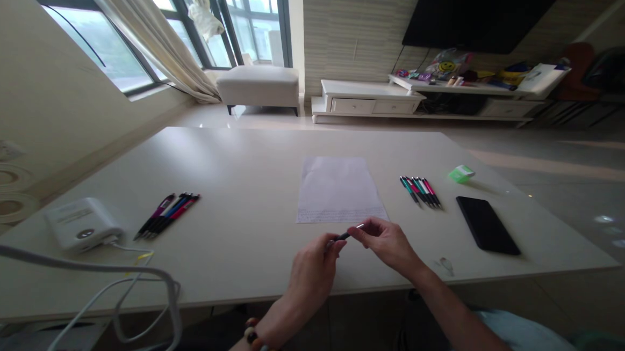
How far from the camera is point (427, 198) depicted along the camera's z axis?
434mm

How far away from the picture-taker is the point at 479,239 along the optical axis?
348 millimetres

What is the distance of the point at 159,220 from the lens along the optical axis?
0.40 m

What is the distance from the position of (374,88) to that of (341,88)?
34.7 centimetres

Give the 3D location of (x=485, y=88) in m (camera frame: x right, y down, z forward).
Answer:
(1.500, -1.004, 1.289)

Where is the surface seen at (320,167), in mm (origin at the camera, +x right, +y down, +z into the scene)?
(25, -33, 531)

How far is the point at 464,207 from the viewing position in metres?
0.41

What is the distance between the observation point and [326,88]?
1.41m

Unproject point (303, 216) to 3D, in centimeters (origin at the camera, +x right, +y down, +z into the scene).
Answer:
(-1.8, 12.4, 40.1)

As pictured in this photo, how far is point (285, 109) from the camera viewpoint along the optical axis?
171.8 centimetres

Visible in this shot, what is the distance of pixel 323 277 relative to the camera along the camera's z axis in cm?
24.1

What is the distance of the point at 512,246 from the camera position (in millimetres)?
335

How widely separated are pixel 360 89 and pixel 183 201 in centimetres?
166.8

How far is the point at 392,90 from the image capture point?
148.1cm

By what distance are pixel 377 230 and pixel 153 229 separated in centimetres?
43.9

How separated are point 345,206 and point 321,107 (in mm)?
1494
